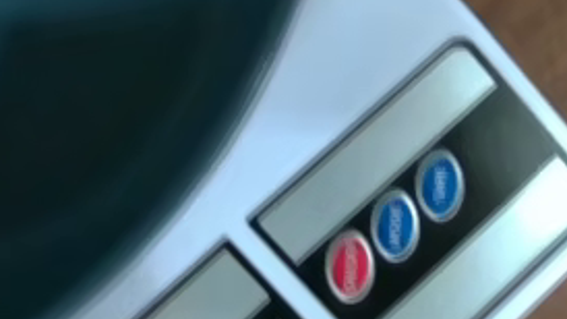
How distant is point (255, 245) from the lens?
16.1cm

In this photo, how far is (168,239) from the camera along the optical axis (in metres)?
0.162

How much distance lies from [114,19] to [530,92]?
0.096 metres

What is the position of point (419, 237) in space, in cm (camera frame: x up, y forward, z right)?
(-1.9, 15.9, 3.3)

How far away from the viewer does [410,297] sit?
6.23 inches

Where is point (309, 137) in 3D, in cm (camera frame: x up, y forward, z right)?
(0.5, 16.1, 0.7)

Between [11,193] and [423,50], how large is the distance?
9.4cm

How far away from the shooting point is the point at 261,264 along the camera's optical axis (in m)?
0.160

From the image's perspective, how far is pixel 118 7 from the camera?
14.9 centimetres

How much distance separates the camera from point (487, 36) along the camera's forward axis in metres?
0.161

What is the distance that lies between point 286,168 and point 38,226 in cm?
5.5

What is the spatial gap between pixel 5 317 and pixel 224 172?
0.070 metres

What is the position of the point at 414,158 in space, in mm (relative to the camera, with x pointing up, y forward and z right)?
(0, 159, 32)

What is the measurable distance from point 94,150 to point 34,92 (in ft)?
0.079

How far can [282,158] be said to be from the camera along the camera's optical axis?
16.1 centimetres

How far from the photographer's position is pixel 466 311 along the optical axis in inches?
6.20

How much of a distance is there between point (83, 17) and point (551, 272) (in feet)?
0.399

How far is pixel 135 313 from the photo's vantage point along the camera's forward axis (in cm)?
16.2
